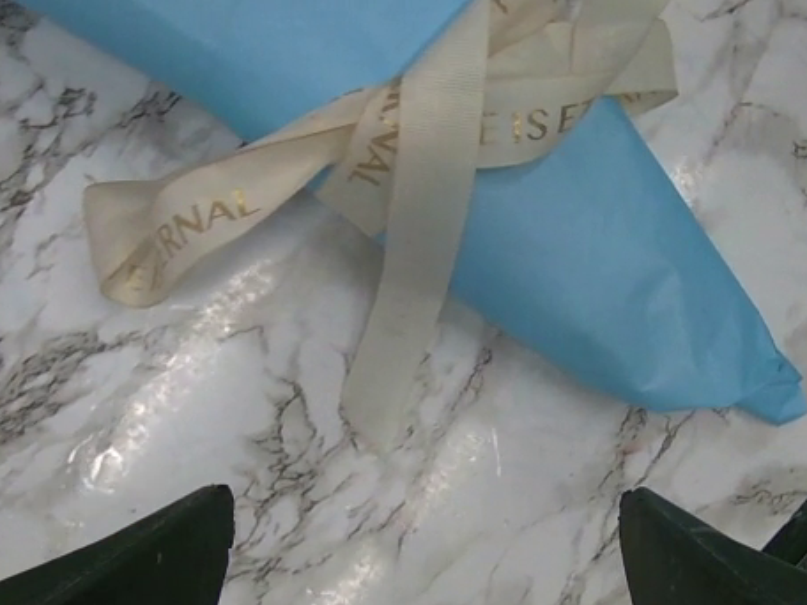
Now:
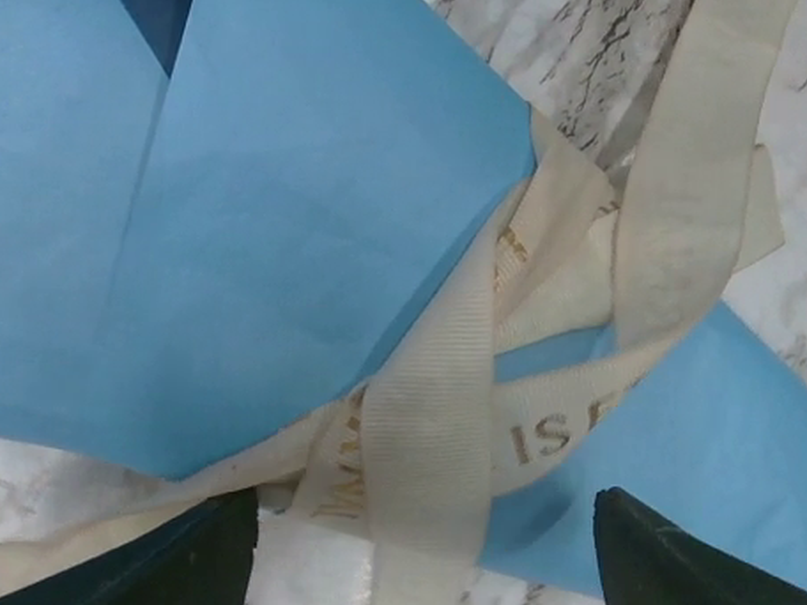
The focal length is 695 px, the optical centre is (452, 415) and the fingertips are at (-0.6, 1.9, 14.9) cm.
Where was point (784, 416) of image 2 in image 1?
[671, 214]
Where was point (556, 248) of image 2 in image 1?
[526, 24]
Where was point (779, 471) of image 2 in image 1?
[665, 249]
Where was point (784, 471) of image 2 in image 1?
[669, 251]
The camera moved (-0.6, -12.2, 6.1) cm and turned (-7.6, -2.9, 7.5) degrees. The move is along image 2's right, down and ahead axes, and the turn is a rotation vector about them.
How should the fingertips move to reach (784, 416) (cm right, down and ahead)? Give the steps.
Match in image 1: (671, 214)
Lens distortion: small
Without the rotation = (671, 214) rotated by (7.6, 2.9, -7.5) degrees = (686, 73)
Disparity in y = 73 - 416 = -343 px
Pixels from centre = 73 - 415 = -342 px
Depth = (focal length · move down - pixels from centre · move ahead) / disparity = (695 · (-12.2) - (-342) · 6.1) / (-343) = (-8479 - (-2086.2)) / (-343) = -6392.8 / (-343) = 18.6 cm
Right of the camera = (x - centre x) · depth / focal length = (784 - 452) · 18.6 / 695 = 8.9 cm
Down from the camera = (y - centre y) · depth / focal length = (416 - 415) · 18.6 / 695 = 0.0 cm
Offset = (right, down, depth) - fingertips = (8.9, 0.0, 18.6) - (-0.6, 1.9, 14.9) = (9.5, -1.9, 3.7) cm
Between the fingers? no
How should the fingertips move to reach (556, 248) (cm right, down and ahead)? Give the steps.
Match in image 1: (526, 24)
Lens distortion: small
Without the rotation = (526, 24) rotated by (7.6, 2.9, -7.5) degrees = (507, -120)
Disparity in y = -120 - 248 = -368 px
Pixels from centre = -120 - 415 = -535 px
Depth = (focal length · move down - pixels from centre · move ahead) / disparity = (695 · (-12.2) - (-535) · 6.1) / (-368) = (-8479 - (-3263.5)) / (-368) = -5215.5 / (-368) = 14.2 cm
Right of the camera = (x - centre x) · depth / focal length = (556 - 452) · 14.2 / 695 = 2.1 cm
Down from the camera = (y - centre y) · depth / focal length = (248 - 415) · 14.2 / 695 = -3.4 cm
Offset = (right, down, depth) - fingertips = (2.1, -3.4, 14.2) - (-0.6, 1.9, 14.9) = (2.7, -5.3, -0.7) cm
Between the fingers? no
